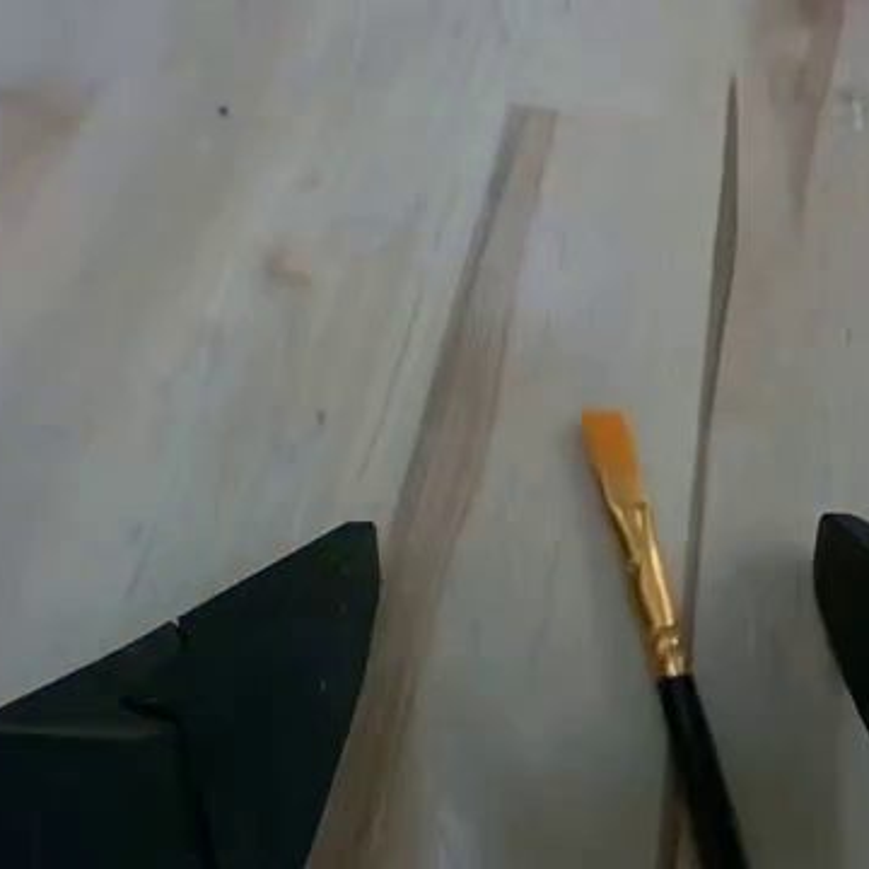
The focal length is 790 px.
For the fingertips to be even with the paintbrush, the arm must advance 2.1 cm.
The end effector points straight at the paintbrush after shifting 0.0 cm left and 1.3 cm up.
